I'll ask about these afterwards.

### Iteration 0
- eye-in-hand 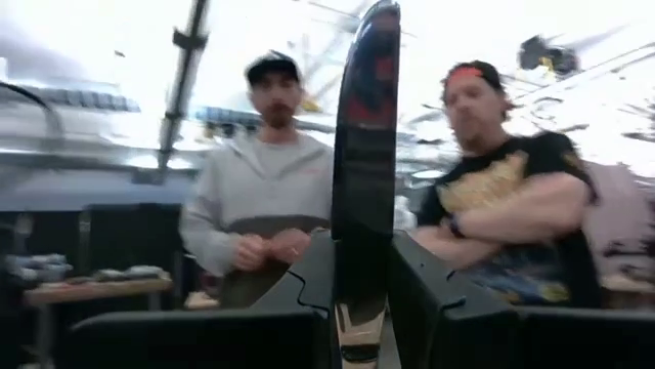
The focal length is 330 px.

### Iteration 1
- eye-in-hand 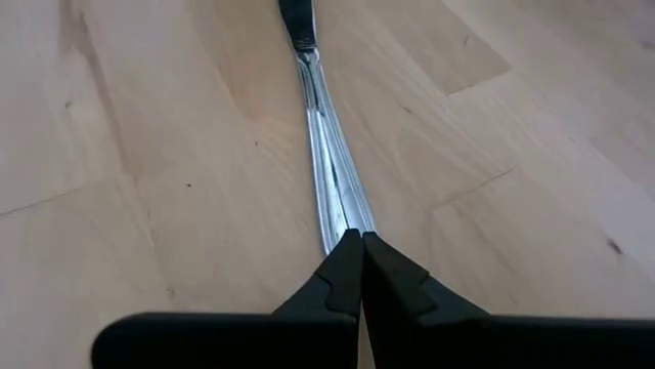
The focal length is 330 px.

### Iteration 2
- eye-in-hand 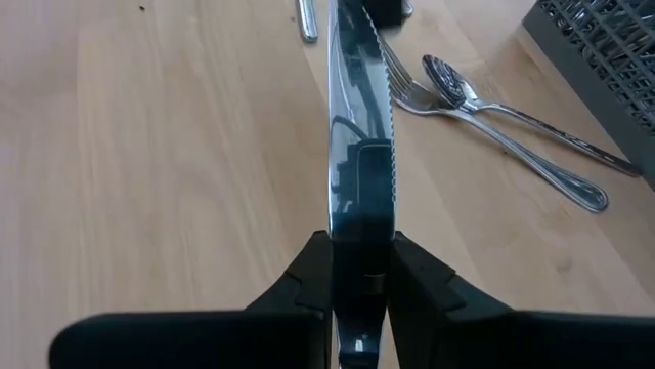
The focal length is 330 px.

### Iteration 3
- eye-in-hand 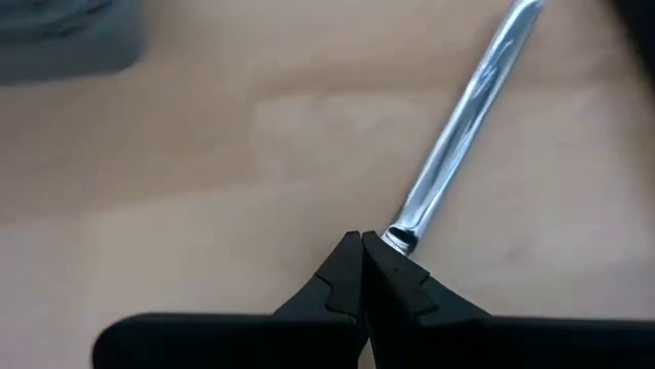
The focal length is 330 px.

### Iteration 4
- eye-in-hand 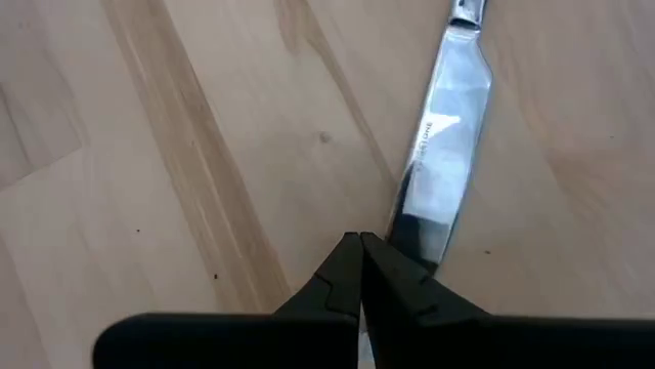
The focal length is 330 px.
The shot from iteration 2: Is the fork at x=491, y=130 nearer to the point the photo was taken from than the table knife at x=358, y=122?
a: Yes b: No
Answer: b
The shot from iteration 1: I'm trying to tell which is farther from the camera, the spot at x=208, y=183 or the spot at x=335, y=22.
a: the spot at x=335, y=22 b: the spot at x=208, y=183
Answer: a
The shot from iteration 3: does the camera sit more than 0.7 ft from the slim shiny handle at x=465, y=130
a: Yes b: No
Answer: b
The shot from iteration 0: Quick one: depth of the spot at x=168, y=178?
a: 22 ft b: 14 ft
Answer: b
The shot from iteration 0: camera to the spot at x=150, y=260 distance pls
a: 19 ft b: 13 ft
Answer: b
